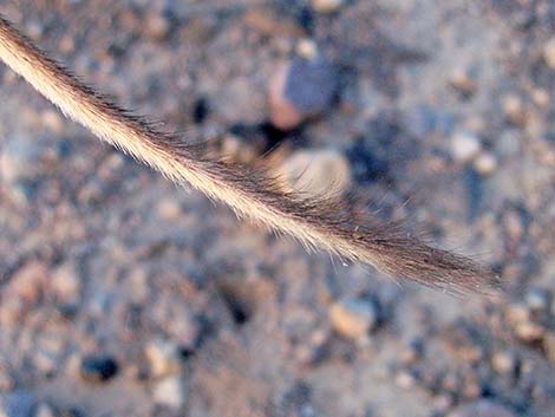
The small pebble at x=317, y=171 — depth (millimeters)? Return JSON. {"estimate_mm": 210}
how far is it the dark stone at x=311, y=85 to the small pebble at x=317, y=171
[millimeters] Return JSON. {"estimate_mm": 18}
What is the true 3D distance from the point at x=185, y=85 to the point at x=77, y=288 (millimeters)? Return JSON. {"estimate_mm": 41}
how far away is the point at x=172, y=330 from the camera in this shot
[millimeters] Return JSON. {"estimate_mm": 200}
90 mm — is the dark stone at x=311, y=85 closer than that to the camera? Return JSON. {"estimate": false}
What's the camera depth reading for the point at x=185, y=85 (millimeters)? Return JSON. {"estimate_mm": 224}
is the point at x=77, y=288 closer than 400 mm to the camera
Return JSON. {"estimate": true}
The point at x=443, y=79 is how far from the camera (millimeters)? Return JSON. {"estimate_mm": 225}
